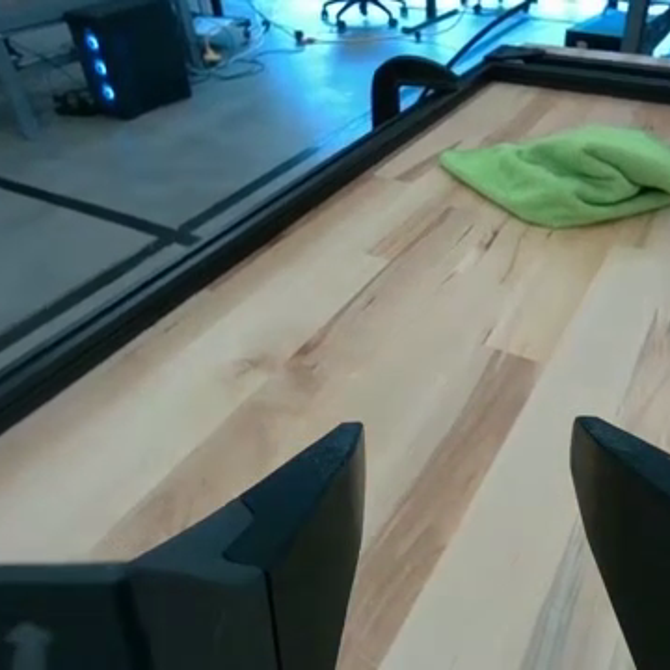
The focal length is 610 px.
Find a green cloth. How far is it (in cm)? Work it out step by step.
Pixel: (587, 175)
Opposite edges: (570, 131), (586, 225)
Apparent size = sqrt((586 - 570)**2 + (225 - 131)**2) = 95 px
Physical size ~ 7.2 cm
Distance from the camera = focal length * physical size / apparent size = 610 * 7.2 / 95 = 46.2 cm
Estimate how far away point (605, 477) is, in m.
0.09
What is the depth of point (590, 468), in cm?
9.7
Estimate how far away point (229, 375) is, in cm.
33.5
